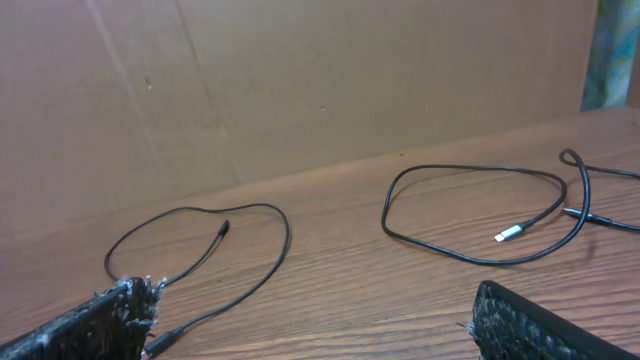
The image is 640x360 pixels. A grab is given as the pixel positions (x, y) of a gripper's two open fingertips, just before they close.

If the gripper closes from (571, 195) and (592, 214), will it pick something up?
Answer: No

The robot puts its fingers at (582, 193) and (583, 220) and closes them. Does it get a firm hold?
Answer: No

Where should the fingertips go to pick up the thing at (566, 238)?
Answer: [[563, 197], [600, 202]]

